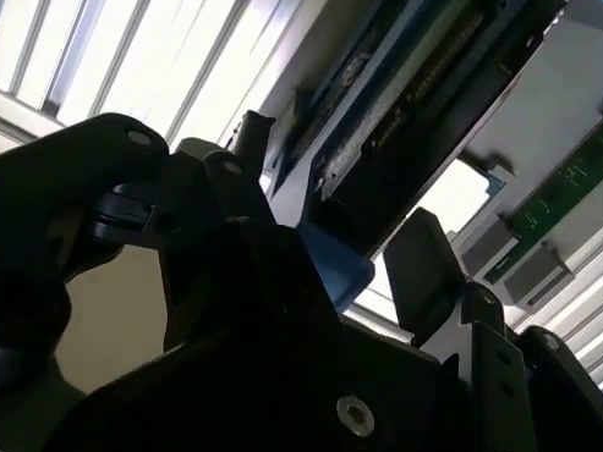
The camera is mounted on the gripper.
<question>Report the depth value at the surface at 148,235.</question>
<answer>About 10 centimetres.</answer>
<question>Work out how far the surface at 444,44 is from the surface at 85,3.</question>
<answer>About 20 centimetres.</answer>
<question>Is the surface at 274,229 nearer the camera than the surface at 506,225, or is it the reverse?</question>
<answer>The surface at 274,229.</answer>
